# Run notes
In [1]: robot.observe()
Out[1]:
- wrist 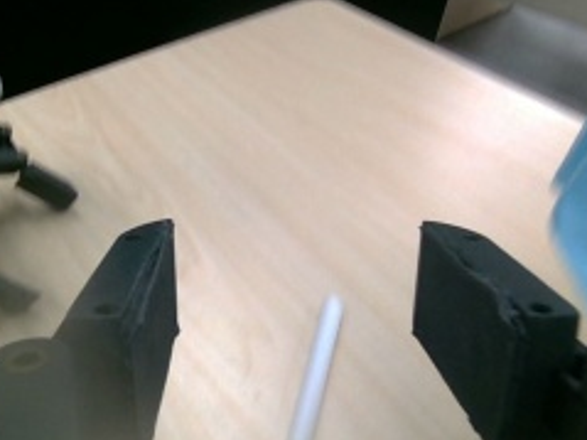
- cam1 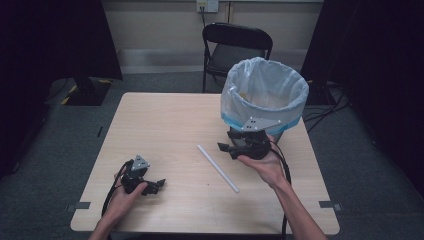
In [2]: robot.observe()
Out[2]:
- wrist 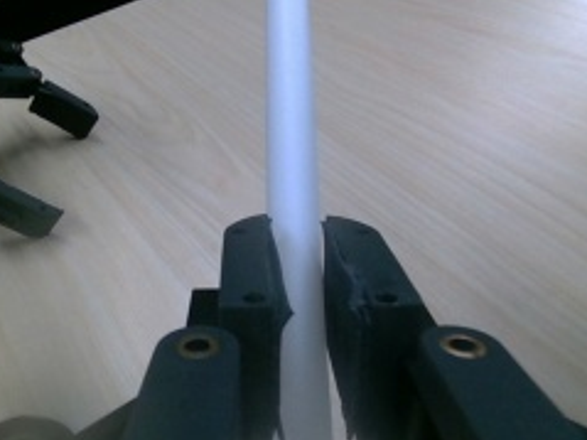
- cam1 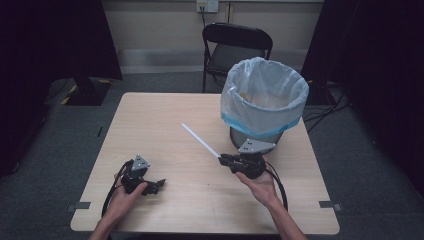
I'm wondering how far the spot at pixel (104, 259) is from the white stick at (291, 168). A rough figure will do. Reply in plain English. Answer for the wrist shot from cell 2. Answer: That's roughly 18 centimetres.
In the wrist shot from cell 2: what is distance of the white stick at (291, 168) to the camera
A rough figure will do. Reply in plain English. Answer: The depth is 13 centimetres.
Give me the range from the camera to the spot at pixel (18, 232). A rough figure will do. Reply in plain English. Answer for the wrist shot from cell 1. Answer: It's 37 centimetres away.
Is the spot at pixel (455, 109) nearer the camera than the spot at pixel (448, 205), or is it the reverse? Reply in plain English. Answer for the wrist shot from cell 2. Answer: The spot at pixel (448, 205) is the nearer one.
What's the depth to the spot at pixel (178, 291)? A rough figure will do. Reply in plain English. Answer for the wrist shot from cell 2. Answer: 26 centimetres from the camera.
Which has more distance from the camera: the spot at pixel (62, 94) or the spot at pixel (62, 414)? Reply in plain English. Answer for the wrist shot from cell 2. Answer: The spot at pixel (62, 94), I'd say.
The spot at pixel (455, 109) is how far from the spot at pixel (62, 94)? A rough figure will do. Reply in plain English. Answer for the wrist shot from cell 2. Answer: I get 25 centimetres.
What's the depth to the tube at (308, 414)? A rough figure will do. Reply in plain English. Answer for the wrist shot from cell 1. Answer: Close to 28 centimetres.
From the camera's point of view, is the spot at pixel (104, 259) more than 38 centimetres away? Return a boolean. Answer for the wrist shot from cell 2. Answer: false
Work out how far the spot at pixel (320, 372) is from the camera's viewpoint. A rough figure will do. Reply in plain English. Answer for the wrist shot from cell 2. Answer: Close to 10 centimetres.
